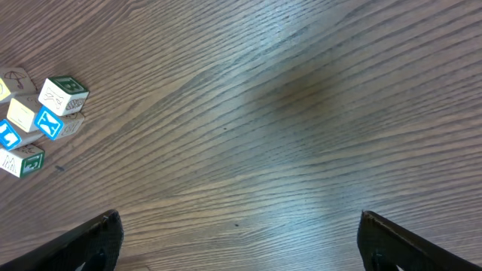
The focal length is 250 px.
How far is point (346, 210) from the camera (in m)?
0.263
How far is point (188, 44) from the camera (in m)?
0.241
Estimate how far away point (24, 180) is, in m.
0.344
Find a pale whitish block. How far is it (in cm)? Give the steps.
Pixel: (24, 108)
Edge pixels: (21, 128), (26, 95)
Span in the image = √((26 - 21)² + (128 - 95)²) = 33 px
Actual span ≈ 3.8 cm
Distance = focal length · actual span / span in the image = 250 · 3.8 / 33 = 28.8 cm
